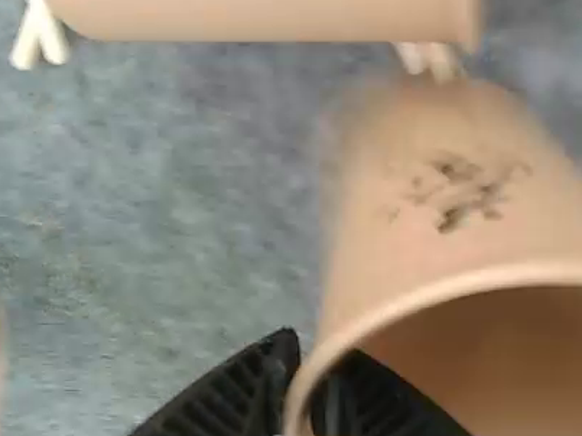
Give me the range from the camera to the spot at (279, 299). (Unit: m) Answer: 0.239 meters
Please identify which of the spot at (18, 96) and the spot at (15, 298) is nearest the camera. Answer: The spot at (18, 96)
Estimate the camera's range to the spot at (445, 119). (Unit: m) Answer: 0.168 meters
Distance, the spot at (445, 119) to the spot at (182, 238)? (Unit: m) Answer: 0.104 meters
